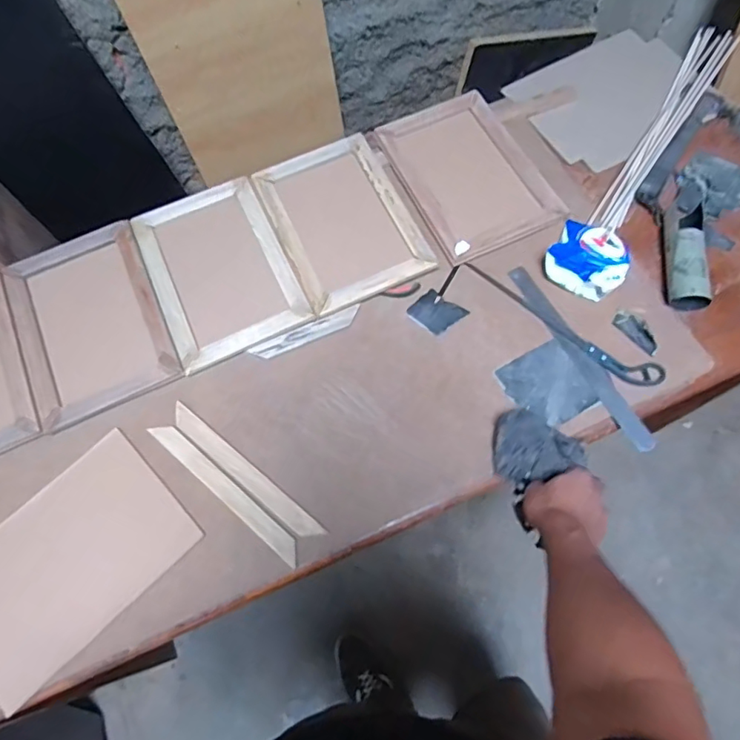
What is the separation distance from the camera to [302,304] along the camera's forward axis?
2.609 ft

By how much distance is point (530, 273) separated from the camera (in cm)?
82.5

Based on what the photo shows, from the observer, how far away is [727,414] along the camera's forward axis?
147.8 centimetres

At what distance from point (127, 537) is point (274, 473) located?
0.694ft

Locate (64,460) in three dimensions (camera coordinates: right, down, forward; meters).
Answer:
(-0.430, 0.128, 0.746)

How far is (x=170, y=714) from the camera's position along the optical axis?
129.0 centimetres

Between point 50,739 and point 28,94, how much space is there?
1.350m

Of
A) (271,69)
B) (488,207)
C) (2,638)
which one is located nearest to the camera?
(2,638)

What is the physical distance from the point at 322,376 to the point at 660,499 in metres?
1.081

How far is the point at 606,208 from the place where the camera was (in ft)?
2.824

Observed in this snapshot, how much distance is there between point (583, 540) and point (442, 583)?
94.6 cm

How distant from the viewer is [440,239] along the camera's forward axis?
84.0 cm

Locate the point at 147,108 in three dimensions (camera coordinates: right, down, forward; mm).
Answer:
(-434, -510, 1033)

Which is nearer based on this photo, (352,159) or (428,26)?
(352,159)

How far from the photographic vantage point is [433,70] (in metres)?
1.240

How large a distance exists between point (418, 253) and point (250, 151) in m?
0.543

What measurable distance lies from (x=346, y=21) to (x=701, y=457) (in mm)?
1352

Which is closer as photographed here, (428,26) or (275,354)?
(275,354)

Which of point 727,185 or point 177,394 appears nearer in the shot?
point 177,394

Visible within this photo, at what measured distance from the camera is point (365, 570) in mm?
1345

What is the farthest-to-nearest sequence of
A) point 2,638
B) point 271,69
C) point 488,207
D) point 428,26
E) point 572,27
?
point 572,27 > point 428,26 > point 271,69 > point 488,207 > point 2,638

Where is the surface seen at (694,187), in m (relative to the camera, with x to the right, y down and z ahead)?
(0.536, -0.301, 0.874)

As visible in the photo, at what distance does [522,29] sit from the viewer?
1235mm
